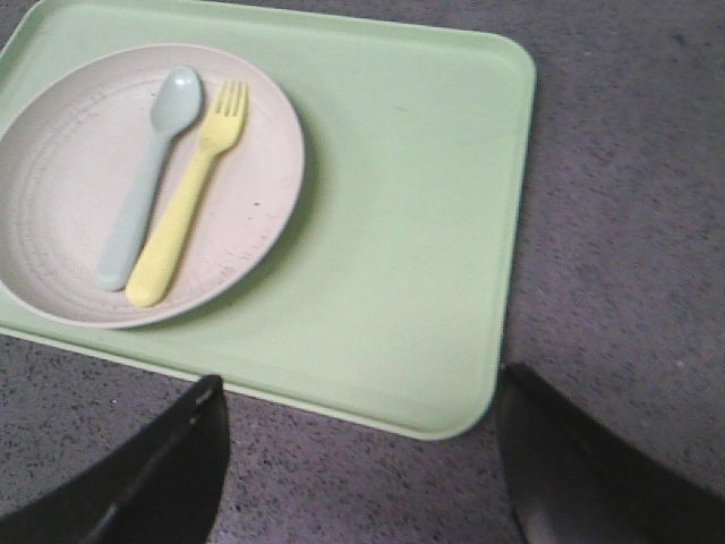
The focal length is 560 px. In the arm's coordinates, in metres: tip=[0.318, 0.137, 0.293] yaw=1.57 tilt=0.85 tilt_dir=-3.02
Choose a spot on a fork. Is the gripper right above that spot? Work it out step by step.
Fork: pixel (152, 274)
Spot straight below the gripper: (422, 494)
Error right in the image ≈ -0.144 m
Error up in the image ≈ 0.116 m
Image right, in the arm's axes = (cos(yaw), sin(yaw)) = (cos(1.57), sin(1.57)) = (0.001, 1.000)
Image up, in the arm's axes = (-sin(yaw), cos(yaw)) = (-1.000, 0.001)
Move = error right · image right + error up · image up = -0.144 · (0.001, 1.000) + 0.116 · (-1.000, 0.001) = (-0.116, -0.144) m
New position = tip + move = (0.318, 0.137) + (-0.116, -0.144) = (0.202, -0.007) m
Length of the move = √((-0.116)² + (-0.144)²) = 0.185 m
Lined up (within 0.02 m)? 0.185 ≥ 0.02, so no
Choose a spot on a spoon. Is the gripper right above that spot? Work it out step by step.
Spoon: pixel (177, 104)
Spot straight below the gripper: (422, 494)
Error right in the image ≈ -0.144 m
Error up in the image ≈ 0.238 m
Image right, in the arm's axes = (cos(yaw), sin(yaw)) = (cos(1.57), sin(1.57)) = (0.001, 1.000)
Image up, in the arm's axes = (-sin(yaw), cos(yaw)) = (-1.000, 0.001)
Move = error right · image right + error up · image up = -0.144 · (0.001, 1.000) + 0.238 · (-1.000, 0.001) = (-0.238, -0.144) m
New position = tip + move = (0.318, 0.137) + (-0.238, -0.144) = (0.080, -0.007) m
Length of the move = √((-0.238)² + (-0.144)²) = 0.278 m
Lined up (within 0.02 m)? 0.278 ≥ 0.02, so no
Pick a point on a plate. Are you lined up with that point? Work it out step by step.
Plate: pixel (71, 150)
Spot straight below the gripper: (422, 494)
Error right in the image ≈ -0.216 m
Error up in the image ≈ 0.213 m
Image right, in the arm's axes = (cos(yaw), sin(yaw)) = (cos(1.57), sin(1.57)) = (0.001, 1.000)
Image up, in the arm's axes = (-sin(yaw), cos(yaw)) = (-1.000, 0.001)
Move = error right · image right + error up · image up = -0.216 · (0.001, 1.000) + 0.213 · (-1.000, 0.001) = (-0.213, -0.216) m
New position = tip + move = (0.318, 0.137) + (-0.213, -0.216) = (0.105, -0.079) m
Length of the move = √((-0.213)² + (-0.216)²) = 0.303 m
Lined up (within 0.02 m)? 0.303 ≥ 0.02, so no
